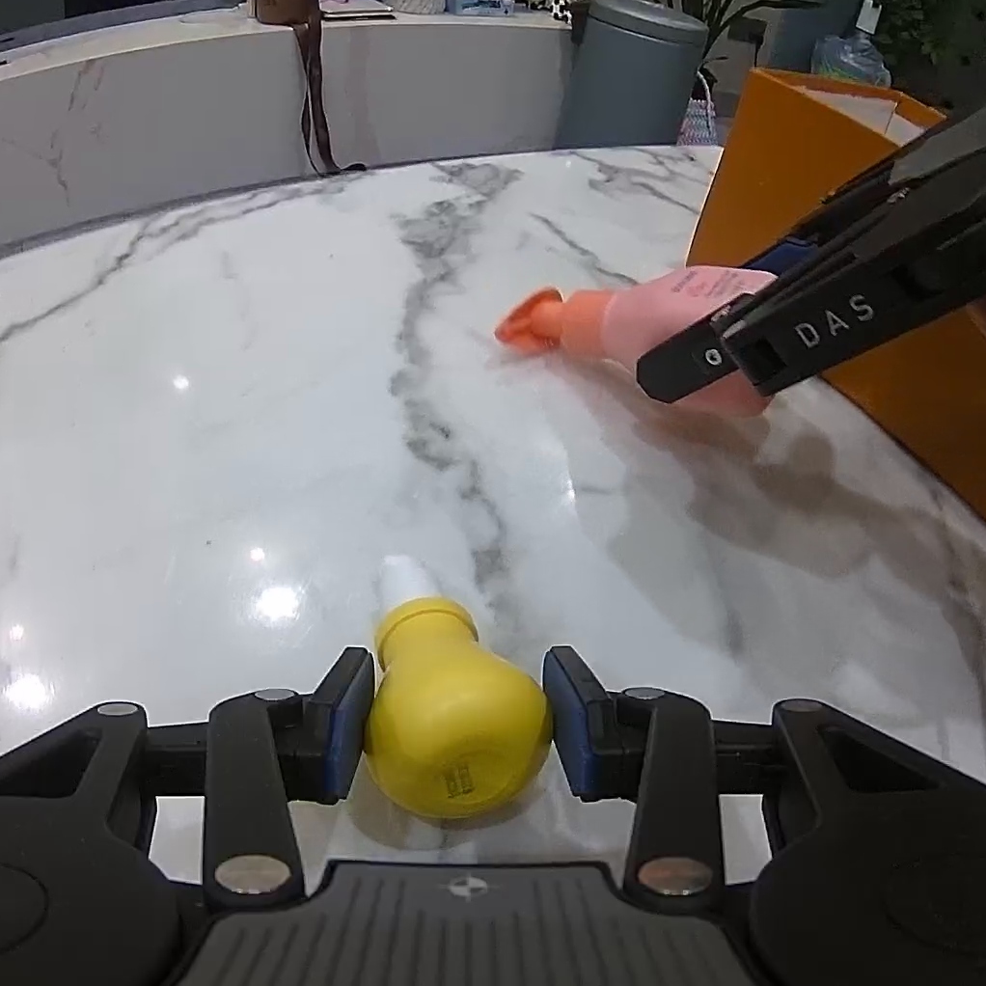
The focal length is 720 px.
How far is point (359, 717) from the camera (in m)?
0.12
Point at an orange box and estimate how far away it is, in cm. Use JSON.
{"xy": [946, 429], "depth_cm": 26.0}
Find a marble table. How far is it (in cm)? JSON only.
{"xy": [78, 449], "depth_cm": 22.2}
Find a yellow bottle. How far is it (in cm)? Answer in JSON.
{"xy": [454, 733], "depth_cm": 11.8}
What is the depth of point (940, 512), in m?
0.26
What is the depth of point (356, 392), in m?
0.26
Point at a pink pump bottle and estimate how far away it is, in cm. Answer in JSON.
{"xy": [667, 304], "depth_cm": 22.0}
